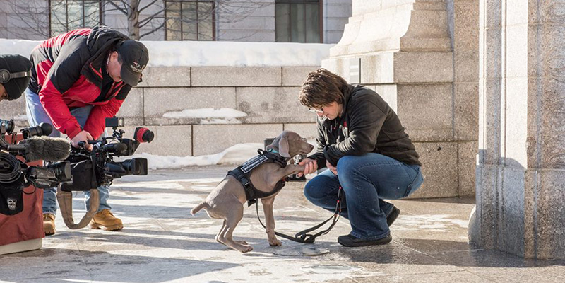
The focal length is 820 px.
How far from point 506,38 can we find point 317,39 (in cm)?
1884

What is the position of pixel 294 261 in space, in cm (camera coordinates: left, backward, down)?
(-7, -525, 77)

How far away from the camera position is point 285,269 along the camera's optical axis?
500 centimetres

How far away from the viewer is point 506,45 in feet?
17.4

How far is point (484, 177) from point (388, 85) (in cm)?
266

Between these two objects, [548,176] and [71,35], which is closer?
[548,176]

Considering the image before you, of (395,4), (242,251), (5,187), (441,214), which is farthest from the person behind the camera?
(395,4)

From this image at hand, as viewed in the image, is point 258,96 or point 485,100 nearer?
point 485,100

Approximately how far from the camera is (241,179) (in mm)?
5363

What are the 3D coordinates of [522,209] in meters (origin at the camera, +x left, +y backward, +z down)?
(-1.52, -5.18, 0.43)

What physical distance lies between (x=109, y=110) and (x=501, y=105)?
10.0ft

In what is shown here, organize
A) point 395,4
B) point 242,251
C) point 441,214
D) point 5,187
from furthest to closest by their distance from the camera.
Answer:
point 395,4 → point 441,214 → point 242,251 → point 5,187

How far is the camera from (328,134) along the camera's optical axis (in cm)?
591

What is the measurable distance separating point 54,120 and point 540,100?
3.38 m

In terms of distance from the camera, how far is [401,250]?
5.52m

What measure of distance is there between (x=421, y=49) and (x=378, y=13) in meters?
0.83

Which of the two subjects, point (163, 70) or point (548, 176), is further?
point (163, 70)

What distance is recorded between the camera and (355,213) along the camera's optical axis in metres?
5.59

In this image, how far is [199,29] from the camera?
22.6 m

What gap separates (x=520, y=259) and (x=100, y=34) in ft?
10.8

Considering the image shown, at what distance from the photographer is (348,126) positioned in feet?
18.4

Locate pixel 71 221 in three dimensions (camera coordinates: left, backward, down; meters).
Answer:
(1.48, -5.75, 0.56)

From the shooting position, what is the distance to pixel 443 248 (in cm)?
561
